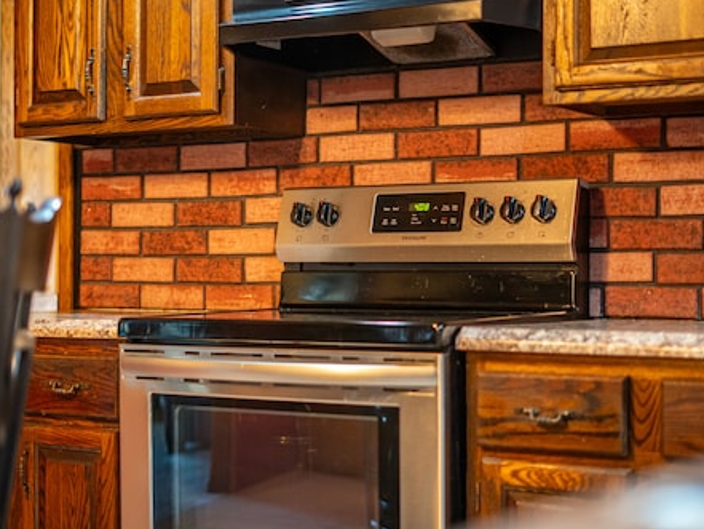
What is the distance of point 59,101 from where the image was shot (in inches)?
114

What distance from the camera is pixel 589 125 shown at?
103 inches

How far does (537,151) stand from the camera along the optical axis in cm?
267

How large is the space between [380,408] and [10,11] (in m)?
2.64

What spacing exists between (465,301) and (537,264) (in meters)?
0.18

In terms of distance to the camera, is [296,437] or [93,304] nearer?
[296,437]

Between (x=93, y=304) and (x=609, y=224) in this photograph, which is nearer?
(x=609, y=224)

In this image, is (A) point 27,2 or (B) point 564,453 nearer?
(B) point 564,453

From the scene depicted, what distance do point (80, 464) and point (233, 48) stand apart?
3.34 ft

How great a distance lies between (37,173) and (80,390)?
6.72 ft

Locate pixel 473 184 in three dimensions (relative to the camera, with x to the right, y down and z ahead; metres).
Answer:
(0.28, -0.18, 2.60)

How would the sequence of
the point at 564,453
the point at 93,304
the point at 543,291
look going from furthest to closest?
the point at 93,304 → the point at 543,291 → the point at 564,453

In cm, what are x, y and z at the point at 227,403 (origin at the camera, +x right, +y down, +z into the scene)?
(-25, 28, 232)

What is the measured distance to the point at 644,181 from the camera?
8.40ft

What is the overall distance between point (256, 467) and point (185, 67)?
3.27 ft

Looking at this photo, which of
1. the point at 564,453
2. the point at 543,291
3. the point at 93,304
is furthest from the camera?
the point at 93,304

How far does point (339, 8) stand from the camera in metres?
2.50

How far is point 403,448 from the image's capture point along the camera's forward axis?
83.1 inches

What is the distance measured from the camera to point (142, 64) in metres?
2.77

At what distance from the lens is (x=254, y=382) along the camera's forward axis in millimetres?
2266

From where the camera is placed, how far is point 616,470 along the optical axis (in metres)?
1.99

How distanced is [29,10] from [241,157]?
2.15ft

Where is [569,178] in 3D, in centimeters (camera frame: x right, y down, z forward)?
(49, -19, 258)
